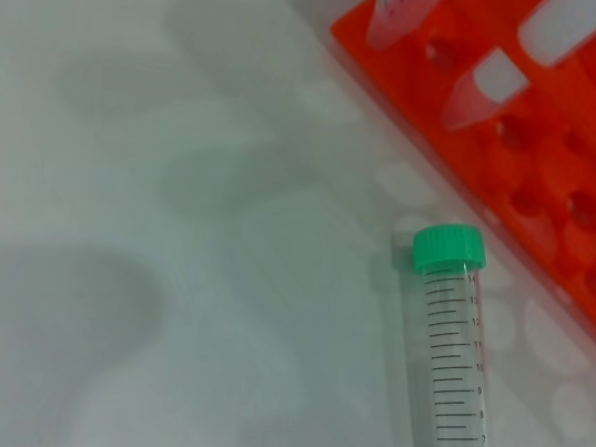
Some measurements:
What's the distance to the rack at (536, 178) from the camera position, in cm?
22.4 cm
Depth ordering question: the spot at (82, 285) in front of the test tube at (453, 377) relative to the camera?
yep
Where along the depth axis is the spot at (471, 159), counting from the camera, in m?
0.218 m
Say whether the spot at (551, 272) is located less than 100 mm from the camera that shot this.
nope
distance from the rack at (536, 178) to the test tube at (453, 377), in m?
0.074 m
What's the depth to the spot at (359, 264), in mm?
201 mm
